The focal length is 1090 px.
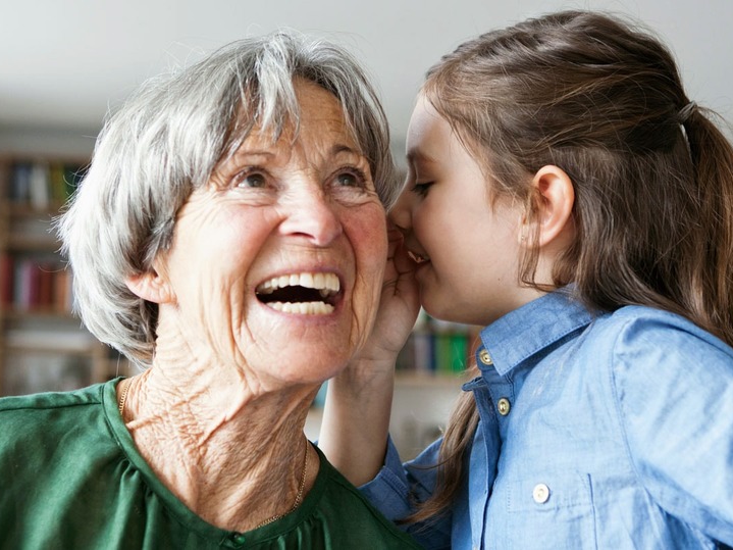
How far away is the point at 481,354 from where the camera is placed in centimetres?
164

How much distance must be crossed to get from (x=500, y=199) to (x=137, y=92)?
1.81ft

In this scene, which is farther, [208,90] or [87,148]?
[87,148]

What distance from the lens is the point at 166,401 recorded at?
1381 mm

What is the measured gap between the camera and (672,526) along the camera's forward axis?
128cm

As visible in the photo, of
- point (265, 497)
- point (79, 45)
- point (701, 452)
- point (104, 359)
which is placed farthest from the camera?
point (104, 359)

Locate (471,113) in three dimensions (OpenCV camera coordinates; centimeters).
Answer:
(16, -24, 164)

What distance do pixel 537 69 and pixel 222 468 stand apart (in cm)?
74

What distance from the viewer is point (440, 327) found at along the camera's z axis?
7347 millimetres

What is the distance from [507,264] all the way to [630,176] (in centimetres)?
22

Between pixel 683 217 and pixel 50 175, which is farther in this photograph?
pixel 50 175

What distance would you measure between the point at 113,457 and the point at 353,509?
0.35 metres

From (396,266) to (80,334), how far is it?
5.82 metres

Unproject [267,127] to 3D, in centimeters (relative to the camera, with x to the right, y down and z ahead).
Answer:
(-12, -18, 131)

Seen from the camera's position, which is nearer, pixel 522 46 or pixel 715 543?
pixel 715 543

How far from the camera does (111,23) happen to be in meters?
5.30

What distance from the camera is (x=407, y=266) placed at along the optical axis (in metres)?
1.76

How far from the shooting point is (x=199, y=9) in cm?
513

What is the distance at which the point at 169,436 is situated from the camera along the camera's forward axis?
137cm

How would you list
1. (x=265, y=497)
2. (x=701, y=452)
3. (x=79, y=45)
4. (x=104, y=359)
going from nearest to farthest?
1. (x=701, y=452)
2. (x=265, y=497)
3. (x=79, y=45)
4. (x=104, y=359)

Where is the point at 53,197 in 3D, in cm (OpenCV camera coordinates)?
(-203, -50, 700)

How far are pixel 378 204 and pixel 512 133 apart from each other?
0.30 m

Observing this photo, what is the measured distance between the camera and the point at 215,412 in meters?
1.36
